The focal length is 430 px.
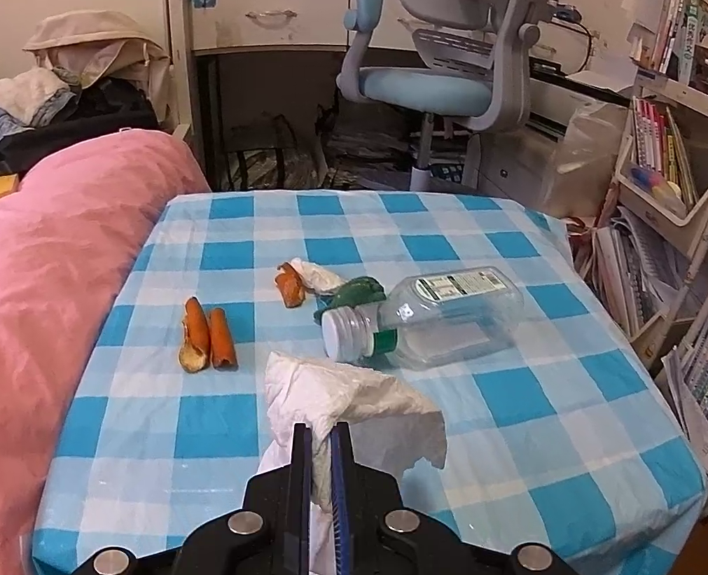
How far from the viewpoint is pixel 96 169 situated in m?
0.522

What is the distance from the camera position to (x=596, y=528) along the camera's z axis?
217 mm

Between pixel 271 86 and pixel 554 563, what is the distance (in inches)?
67.18

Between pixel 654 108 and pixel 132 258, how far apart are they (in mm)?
1032

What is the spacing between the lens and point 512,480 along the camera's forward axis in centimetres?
25.0

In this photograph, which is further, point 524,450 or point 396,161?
point 396,161

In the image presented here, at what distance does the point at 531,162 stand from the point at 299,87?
93.4 centimetres

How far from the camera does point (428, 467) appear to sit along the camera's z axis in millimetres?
257

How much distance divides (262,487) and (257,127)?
5.371 ft

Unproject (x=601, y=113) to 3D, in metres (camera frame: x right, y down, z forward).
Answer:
(0.586, -0.418, 0.835)

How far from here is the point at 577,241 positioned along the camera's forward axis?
97.9cm

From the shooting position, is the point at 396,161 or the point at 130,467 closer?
the point at 130,467

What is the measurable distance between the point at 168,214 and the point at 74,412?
1.016 feet

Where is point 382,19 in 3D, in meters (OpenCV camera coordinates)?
(0.092, -0.732, 1.017)

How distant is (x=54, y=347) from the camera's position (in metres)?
0.287

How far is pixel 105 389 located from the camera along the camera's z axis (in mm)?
278

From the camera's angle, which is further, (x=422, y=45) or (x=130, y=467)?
(x=422, y=45)

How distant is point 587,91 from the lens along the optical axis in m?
0.875

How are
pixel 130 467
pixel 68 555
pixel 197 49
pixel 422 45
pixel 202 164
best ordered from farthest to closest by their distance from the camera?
1. pixel 202 164
2. pixel 197 49
3. pixel 422 45
4. pixel 130 467
5. pixel 68 555

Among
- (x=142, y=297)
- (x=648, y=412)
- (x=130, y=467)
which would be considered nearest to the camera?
(x=130, y=467)

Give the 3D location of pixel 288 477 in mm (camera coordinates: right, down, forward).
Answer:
(-14, 43, 91)

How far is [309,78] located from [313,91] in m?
0.056

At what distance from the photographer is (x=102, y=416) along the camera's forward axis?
0.258m
